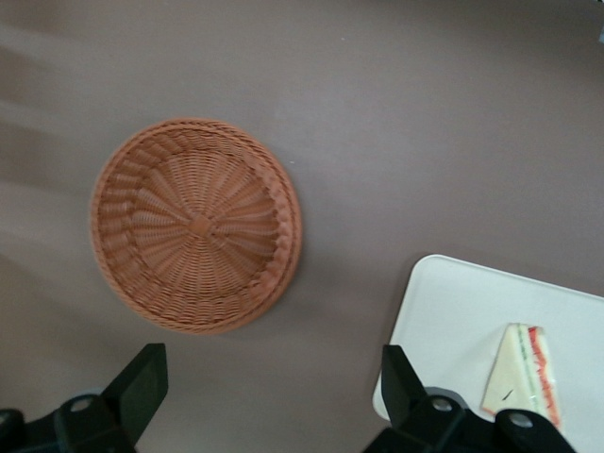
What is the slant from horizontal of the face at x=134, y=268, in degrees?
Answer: 51 deg
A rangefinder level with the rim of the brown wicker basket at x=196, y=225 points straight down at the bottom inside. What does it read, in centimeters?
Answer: 4.4 cm
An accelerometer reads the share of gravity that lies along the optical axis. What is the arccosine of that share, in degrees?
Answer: 7 deg
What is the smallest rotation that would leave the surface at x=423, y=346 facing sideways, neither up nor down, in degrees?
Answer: 89 deg
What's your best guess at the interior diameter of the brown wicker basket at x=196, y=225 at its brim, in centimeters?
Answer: 27.3 cm
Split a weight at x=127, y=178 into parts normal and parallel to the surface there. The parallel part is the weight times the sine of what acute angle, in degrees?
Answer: 55 deg
